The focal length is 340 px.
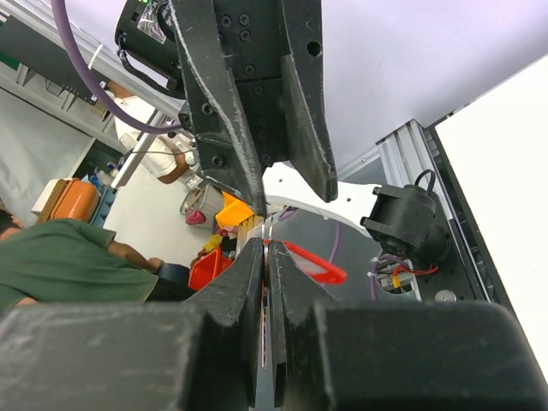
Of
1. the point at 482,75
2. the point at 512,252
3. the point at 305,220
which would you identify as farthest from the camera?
the point at 305,220

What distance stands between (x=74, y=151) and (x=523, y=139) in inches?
117.88

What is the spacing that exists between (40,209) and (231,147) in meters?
2.44

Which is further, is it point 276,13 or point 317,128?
point 276,13

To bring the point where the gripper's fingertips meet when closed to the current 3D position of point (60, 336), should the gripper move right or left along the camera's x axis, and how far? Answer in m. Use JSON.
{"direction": "left", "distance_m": 0.017}

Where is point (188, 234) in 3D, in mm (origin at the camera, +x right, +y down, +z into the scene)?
(-677, 243, 2740)

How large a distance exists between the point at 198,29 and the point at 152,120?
0.74m

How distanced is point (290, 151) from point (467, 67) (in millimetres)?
558

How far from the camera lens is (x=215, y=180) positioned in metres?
0.18

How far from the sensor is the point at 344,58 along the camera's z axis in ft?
1.93

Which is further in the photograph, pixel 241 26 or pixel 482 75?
pixel 482 75

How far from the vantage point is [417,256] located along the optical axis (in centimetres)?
48.5

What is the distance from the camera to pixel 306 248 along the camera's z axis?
761mm

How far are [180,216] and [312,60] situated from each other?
8.932ft

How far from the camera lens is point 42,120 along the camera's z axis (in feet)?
8.62

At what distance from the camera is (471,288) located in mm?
448

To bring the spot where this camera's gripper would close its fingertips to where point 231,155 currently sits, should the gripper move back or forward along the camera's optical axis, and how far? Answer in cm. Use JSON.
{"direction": "forward", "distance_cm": 2.7}

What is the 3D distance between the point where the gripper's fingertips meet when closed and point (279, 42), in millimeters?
116

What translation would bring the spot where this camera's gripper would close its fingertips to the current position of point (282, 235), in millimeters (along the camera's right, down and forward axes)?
(30, 61, 706)

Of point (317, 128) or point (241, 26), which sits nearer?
point (317, 128)

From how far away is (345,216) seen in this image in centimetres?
47.1

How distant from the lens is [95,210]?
2.36m

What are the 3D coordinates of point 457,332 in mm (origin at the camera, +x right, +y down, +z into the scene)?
(18, 12, 32)

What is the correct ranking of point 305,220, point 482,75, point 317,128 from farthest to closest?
point 305,220 → point 482,75 → point 317,128

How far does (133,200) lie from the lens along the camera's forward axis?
100.93 inches

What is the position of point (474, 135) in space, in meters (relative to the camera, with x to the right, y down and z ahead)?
(0.340, -0.115, 0.561)

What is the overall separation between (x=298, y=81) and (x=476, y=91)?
62.4cm
